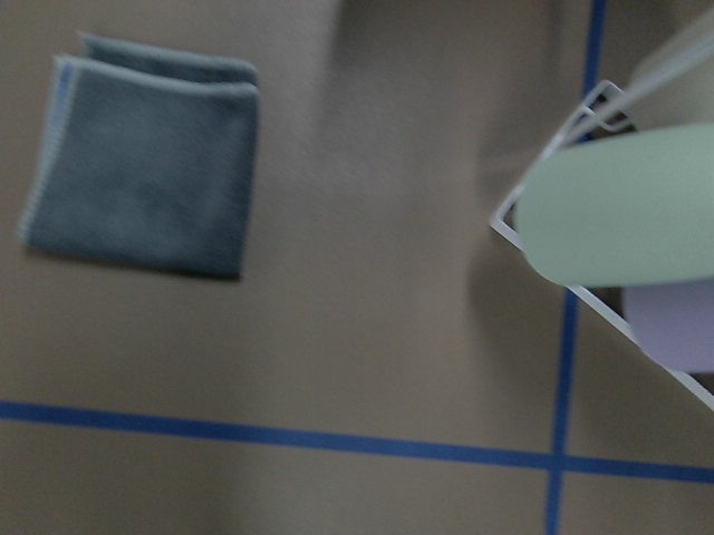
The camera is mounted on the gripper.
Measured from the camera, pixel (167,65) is 321mm away.
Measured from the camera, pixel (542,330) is 336mm away.
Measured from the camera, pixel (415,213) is 333mm away.
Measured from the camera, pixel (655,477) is 334mm away.
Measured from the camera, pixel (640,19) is 375mm away.
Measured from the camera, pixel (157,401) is 297mm away.
